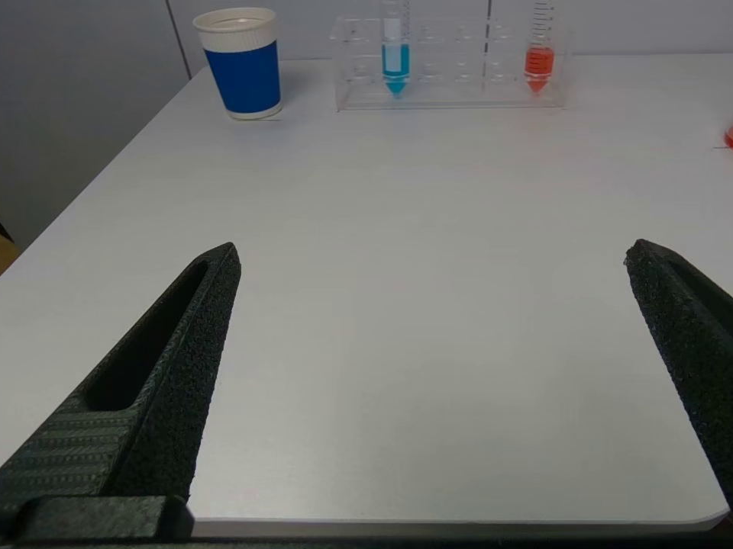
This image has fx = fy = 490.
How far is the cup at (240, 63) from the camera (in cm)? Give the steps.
True span: about 6.5 cm
Edge pixels: (210, 65), (278, 61)
Apparent span = sqrt((278 - 210)^2 + (65 - 61)^2) = 68 px
Distance from the camera = focal length * true span / apparent span = 490 * 6.5 / 68 = 46.8 cm
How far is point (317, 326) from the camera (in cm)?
29.4
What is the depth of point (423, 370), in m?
0.27
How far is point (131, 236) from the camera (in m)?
0.37
